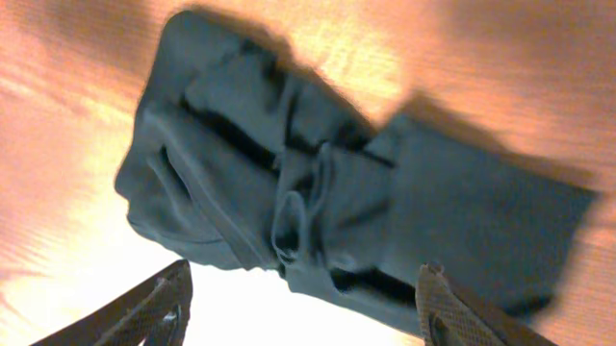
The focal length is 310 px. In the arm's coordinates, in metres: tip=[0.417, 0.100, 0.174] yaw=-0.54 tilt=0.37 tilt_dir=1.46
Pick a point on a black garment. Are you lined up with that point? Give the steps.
Black garment: at (264, 184)
Going straight down, the gripper lands at: (335, 204)
Offset right in the picture ≈ -0.053 m
Offset up in the picture ≈ 0.013 m
Picture right, in the arm's axes = (cos(yaw), sin(yaw)) = (cos(-0.54), sin(-0.54)) = (0.858, -0.514)
Picture up, in the arm's axes = (-sin(yaw), cos(yaw)) = (0.514, 0.858)
Move = offset right * picture right + offset up * picture up = -0.053 * (0.858, -0.514) + 0.013 * (0.514, 0.858) = (-0.039, 0.038) m
Goal = tip + move = (0.417, 0.100) + (-0.039, 0.038) = (0.378, 0.138) m
Length of the move = sqrt((-0.039)^2 + 0.038^2) = 0.054 m
Lined up (within 0.02 m)? 0.054 >= 0.02, so no
